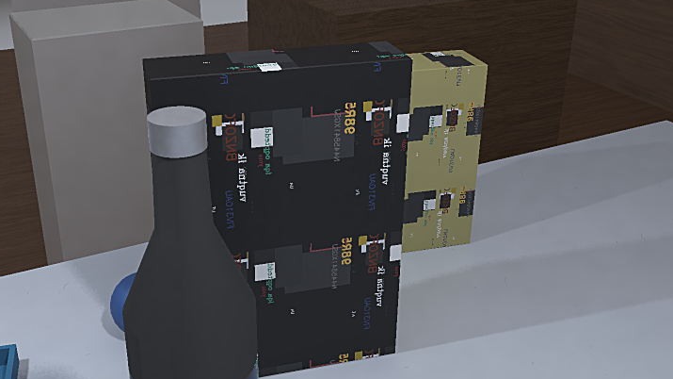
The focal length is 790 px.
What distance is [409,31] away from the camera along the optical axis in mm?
1636

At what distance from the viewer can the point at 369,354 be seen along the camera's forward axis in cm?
71.1

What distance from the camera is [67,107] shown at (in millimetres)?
1941

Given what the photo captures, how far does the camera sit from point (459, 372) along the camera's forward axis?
698mm

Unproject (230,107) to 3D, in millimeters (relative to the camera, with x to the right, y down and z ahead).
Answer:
(-78, -59, 574)

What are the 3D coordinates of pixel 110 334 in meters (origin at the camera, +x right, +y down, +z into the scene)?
(-0.212, 0.136, 0.737)

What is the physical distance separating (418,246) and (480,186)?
202mm

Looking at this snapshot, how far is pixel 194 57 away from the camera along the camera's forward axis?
0.597 metres

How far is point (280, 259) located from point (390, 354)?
0.153 meters

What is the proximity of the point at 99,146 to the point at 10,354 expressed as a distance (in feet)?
4.632

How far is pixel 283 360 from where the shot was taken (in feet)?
2.247

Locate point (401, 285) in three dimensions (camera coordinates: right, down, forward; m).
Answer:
(0.067, 0.099, 0.826)

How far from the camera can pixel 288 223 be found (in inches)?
24.80

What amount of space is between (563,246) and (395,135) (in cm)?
36.7

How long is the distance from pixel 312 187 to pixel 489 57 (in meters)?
1.240

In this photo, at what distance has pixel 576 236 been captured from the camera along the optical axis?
93.1cm

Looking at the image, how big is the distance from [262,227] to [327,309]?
10.3 centimetres

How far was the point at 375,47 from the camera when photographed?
630 mm
